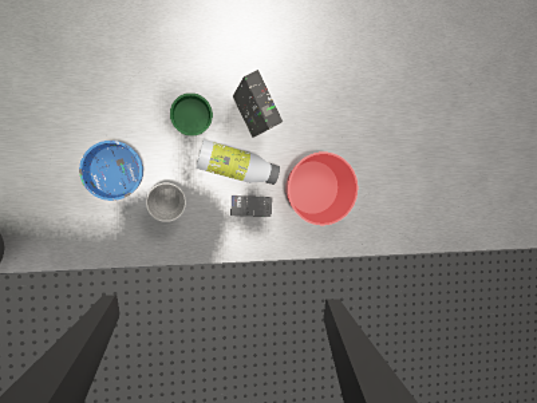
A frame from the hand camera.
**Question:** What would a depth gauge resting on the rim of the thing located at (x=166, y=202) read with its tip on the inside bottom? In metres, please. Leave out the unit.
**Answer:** 0.039

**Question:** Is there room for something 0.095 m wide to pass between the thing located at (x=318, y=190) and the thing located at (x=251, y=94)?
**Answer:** no

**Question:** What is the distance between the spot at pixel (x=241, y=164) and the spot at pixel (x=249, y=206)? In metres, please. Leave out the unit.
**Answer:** 0.075

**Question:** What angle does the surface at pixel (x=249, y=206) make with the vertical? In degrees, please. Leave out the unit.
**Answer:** 90

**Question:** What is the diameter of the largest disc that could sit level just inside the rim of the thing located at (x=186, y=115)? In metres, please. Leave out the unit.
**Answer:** 0.054

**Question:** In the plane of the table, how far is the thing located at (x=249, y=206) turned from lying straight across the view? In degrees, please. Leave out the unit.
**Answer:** 3

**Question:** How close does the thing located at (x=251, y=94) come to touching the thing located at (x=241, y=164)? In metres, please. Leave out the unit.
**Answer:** 0.025

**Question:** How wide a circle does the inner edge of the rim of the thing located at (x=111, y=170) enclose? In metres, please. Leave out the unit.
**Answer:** 0.075

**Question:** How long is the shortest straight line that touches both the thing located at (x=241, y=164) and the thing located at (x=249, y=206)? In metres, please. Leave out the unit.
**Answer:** 0.022

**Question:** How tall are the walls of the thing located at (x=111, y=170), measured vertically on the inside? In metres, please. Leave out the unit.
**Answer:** 0.032

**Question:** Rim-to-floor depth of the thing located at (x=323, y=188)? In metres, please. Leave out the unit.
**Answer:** 0.043

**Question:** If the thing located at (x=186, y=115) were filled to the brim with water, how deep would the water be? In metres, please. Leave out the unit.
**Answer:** 0.016

